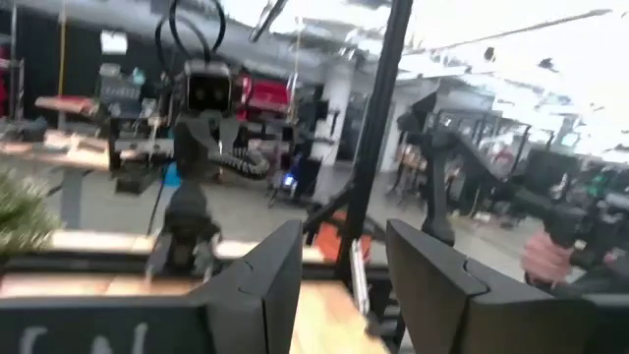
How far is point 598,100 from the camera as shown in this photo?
4157 mm

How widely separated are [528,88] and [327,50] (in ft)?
9.67

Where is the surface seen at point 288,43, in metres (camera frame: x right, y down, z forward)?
(-0.420, -1.987, 4.616)

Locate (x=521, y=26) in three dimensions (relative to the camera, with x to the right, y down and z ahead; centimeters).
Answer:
(271.3, -205.0, 418.1)

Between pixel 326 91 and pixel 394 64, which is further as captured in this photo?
pixel 326 91

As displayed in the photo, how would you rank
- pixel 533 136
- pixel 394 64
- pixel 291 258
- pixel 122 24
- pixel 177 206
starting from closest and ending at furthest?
pixel 291 258, pixel 177 206, pixel 394 64, pixel 122 24, pixel 533 136

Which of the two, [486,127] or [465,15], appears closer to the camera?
[465,15]

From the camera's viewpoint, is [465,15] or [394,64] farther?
[465,15]

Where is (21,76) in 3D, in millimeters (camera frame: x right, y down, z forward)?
(-3612, -1269, 3842)

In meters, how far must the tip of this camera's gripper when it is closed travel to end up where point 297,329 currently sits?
0.52

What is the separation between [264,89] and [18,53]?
116.35 inches

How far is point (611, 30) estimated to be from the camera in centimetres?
371.8

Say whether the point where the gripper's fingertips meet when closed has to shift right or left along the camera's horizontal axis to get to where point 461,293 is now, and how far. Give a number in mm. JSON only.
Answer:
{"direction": "right", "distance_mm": 17}

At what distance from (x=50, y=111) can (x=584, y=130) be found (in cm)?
687.2

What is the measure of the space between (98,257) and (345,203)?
1.742ft

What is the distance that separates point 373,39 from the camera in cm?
467.8

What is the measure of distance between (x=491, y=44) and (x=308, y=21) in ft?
8.82

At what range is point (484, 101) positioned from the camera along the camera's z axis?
15.639ft

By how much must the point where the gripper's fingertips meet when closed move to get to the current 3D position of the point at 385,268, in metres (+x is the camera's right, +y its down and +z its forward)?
(0.169, 0.213, 0.724)

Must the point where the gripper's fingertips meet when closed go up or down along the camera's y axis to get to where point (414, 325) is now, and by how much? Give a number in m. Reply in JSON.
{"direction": "down", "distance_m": 0.019}

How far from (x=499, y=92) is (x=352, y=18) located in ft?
7.97

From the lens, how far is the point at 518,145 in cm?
464.4

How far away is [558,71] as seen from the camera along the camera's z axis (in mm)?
4328

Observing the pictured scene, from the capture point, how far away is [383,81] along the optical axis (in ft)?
2.29

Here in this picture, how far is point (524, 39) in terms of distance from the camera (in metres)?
4.36

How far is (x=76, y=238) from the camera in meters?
0.70

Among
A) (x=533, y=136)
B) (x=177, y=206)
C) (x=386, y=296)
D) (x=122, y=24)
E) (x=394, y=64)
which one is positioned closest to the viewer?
(x=177, y=206)
